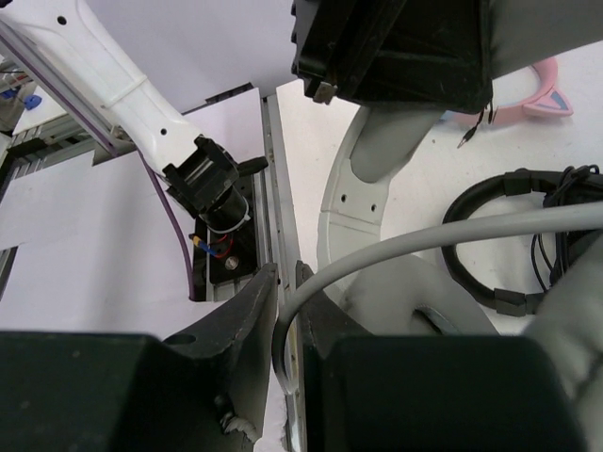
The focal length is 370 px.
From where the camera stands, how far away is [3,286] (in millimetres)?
635

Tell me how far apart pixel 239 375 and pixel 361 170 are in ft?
0.47

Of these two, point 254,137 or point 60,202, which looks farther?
point 60,202

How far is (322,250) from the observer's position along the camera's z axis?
183mm

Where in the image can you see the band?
(546, 88)

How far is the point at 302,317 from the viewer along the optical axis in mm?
94

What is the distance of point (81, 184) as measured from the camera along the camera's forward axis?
723 mm

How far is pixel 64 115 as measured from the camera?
0.84 meters

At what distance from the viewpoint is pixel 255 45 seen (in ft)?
2.11

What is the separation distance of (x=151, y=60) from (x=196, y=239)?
0.36 m

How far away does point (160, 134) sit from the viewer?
1.255 feet

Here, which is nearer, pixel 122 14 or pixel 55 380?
pixel 55 380

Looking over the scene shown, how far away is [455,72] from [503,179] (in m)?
0.28

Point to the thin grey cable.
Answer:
[452, 235]

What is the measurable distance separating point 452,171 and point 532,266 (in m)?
0.15

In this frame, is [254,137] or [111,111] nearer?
[111,111]

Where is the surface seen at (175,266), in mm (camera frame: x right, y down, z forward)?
(-181, 51, 530)

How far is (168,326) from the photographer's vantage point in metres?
0.48

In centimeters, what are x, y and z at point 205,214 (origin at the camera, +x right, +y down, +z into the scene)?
(-12.3, -2.2, 47.3)
